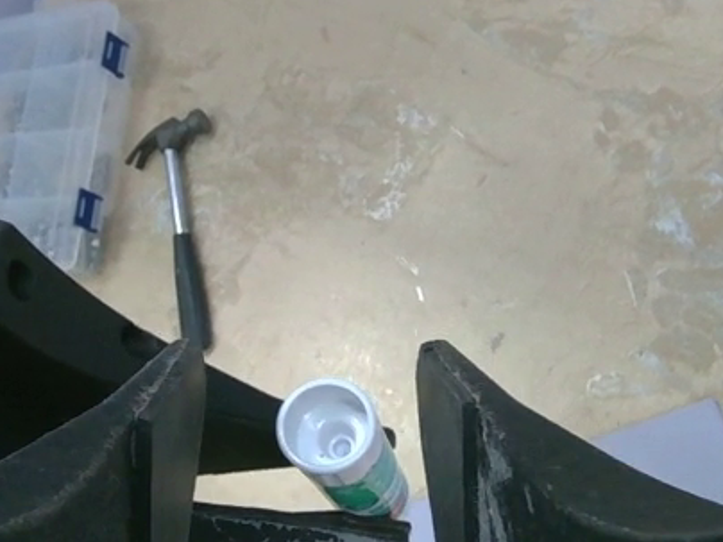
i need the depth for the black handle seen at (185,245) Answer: It's roughly 51.4 cm from the lens.
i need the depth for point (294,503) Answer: It's roughly 45.3 cm from the lens.
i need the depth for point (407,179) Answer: It's roughly 47.5 cm from the lens.
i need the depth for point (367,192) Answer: It's roughly 48.3 cm from the lens.
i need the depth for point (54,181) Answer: It's roughly 53.1 cm from the lens.
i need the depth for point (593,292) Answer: It's roughly 41.7 cm from the lens.
